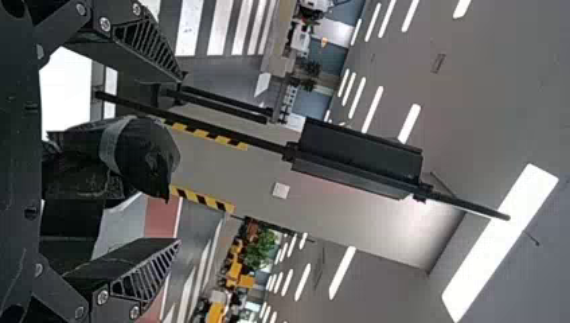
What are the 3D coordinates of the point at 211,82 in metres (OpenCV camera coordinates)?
(-0.879, -0.918, 3.454)

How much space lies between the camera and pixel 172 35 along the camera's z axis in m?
2.220

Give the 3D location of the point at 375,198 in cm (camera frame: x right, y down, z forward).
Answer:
(75.6, 32.4, 244.3)

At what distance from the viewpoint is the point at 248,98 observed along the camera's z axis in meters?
6.031

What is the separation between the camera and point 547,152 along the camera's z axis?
1.825m

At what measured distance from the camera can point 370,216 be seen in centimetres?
249.1

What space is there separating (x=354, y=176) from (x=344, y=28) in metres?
11.502

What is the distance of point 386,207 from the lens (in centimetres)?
245.7

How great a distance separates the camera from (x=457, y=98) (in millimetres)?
3074

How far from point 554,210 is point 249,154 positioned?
6.658ft

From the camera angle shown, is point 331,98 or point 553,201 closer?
point 553,201

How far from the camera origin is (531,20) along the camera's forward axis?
2331 millimetres

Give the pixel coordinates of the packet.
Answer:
(144, 155)

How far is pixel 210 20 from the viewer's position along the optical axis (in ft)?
9.420

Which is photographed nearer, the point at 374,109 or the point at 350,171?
the point at 350,171

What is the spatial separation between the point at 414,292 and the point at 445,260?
54.2cm

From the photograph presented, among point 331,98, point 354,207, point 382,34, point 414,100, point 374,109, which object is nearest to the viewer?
point 354,207

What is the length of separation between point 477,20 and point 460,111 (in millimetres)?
1065
